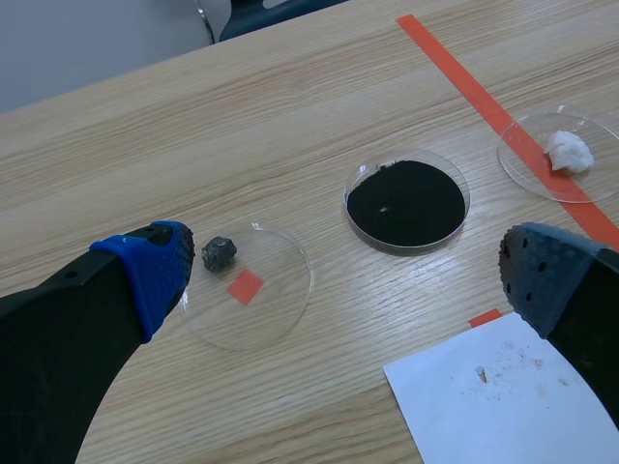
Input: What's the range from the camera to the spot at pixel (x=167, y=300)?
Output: about 10.2 cm
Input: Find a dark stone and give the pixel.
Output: (x=220, y=251)
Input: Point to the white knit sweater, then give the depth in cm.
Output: no white knit sweater in view
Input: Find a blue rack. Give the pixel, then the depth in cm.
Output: can't see any blue rack
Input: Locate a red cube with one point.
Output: red cube not found
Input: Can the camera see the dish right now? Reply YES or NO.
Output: YES
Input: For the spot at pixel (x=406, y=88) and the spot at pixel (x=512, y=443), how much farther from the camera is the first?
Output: about 15.0 cm
